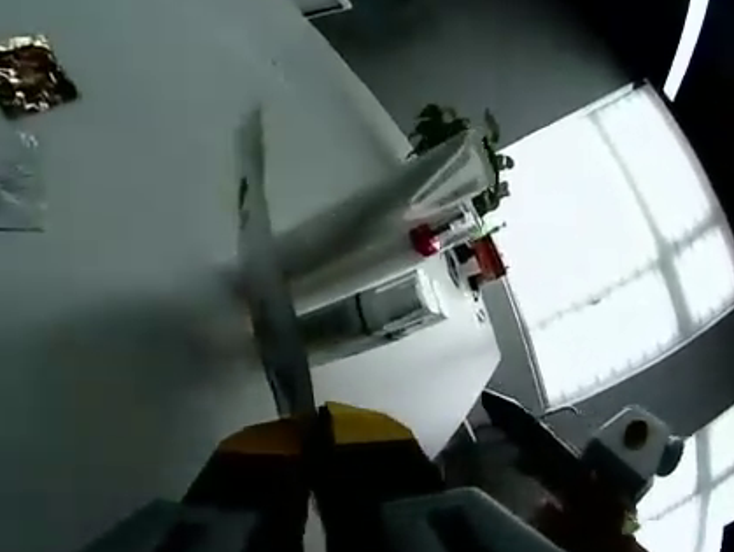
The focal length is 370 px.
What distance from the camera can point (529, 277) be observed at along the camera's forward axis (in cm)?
234.4

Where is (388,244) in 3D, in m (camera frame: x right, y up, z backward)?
(0.014, 0.021, -0.247)

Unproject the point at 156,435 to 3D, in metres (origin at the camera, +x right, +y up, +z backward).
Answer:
(-0.101, -0.084, -0.152)

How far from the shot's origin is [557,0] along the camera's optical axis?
218.2 centimetres

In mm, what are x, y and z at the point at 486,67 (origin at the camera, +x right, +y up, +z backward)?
(985, 1557, -2434)

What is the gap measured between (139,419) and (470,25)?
129.84 inches

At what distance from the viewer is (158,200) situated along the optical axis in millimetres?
211

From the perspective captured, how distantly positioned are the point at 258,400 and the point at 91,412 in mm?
118

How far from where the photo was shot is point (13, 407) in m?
0.09

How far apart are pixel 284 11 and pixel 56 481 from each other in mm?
996

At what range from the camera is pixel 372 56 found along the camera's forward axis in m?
2.78

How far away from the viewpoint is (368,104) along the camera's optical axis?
116.2cm

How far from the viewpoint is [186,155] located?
0.830 feet

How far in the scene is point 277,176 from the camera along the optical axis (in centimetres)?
37.7

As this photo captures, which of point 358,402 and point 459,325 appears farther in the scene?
point 459,325

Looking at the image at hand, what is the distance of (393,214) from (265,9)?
2.258 feet

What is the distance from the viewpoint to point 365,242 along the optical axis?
0.23 m

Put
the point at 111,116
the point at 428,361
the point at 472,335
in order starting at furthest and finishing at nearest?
the point at 472,335 > the point at 428,361 > the point at 111,116

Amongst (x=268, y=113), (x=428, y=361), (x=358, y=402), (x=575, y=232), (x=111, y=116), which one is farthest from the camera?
(x=575, y=232)

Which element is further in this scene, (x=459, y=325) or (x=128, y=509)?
(x=459, y=325)

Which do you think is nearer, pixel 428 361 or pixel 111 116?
pixel 111 116

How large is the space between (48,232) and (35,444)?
0.340 ft

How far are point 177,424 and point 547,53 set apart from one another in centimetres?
313.1
